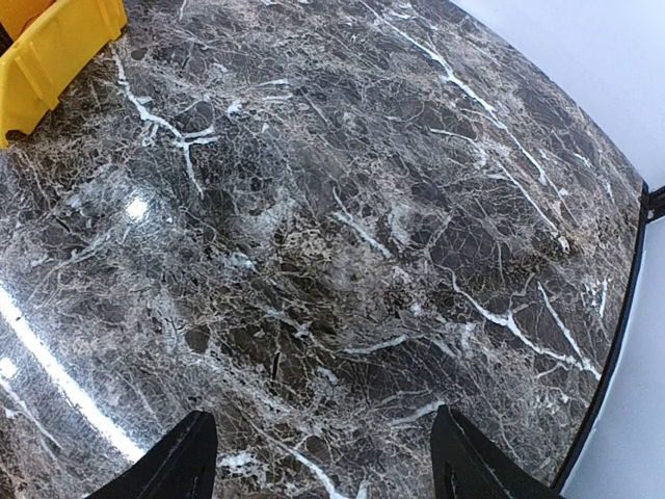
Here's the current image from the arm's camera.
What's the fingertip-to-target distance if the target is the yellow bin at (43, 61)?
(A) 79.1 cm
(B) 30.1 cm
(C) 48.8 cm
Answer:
(B)
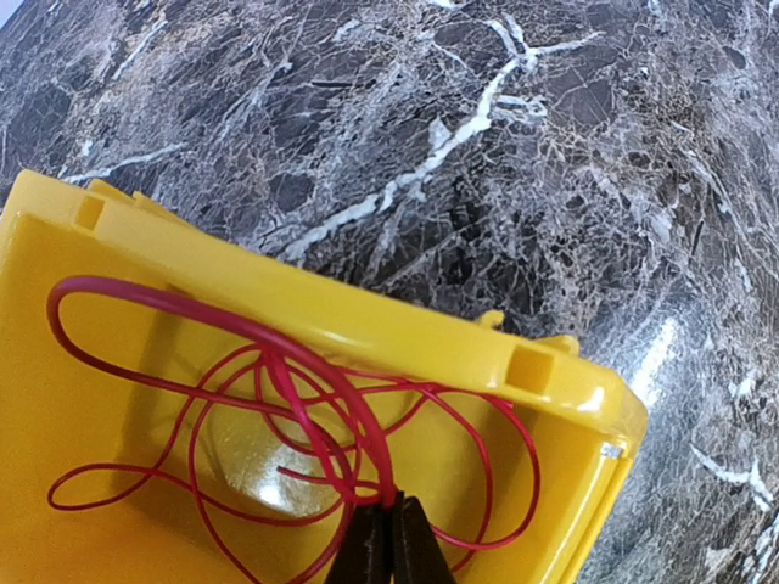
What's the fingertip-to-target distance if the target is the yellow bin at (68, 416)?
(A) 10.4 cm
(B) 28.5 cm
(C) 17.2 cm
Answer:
(A)
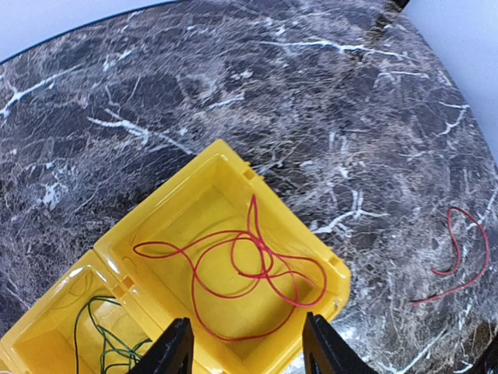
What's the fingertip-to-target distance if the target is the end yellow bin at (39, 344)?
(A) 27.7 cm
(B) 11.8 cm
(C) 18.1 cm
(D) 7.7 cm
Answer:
(C)
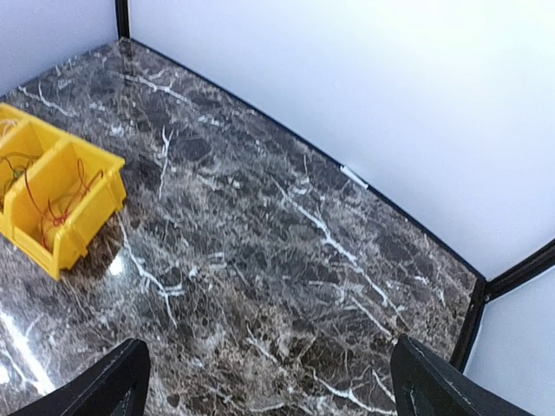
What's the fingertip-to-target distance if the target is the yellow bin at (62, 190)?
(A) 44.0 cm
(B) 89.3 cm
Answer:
(A)
